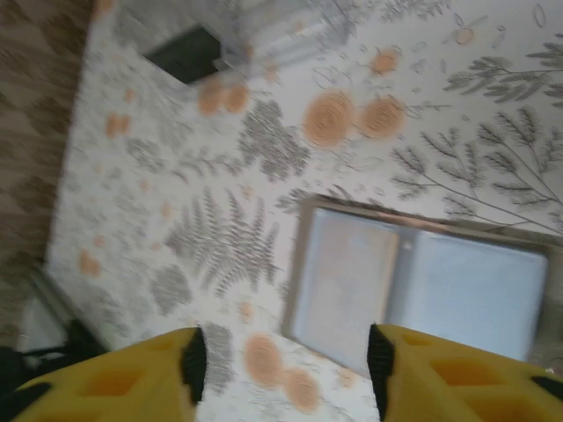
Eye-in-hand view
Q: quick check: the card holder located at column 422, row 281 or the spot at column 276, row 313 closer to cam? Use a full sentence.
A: The card holder located at column 422, row 281 and the spot at column 276, row 313 differ in depth, and the closer of them is the card holder located at column 422, row 281.
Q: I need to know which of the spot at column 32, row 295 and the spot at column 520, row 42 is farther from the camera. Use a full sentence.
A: In this photo, of the spot at column 32, row 295 and the spot at column 520, row 42, the more distant one is the spot at column 32, row 295.
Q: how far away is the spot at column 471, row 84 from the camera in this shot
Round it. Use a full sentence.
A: The image puts the spot at column 471, row 84 at a depth of 8 in.
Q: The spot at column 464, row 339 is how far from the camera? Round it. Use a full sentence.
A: Along the camera's viewing axis, the spot at column 464, row 339 is 7 in out.
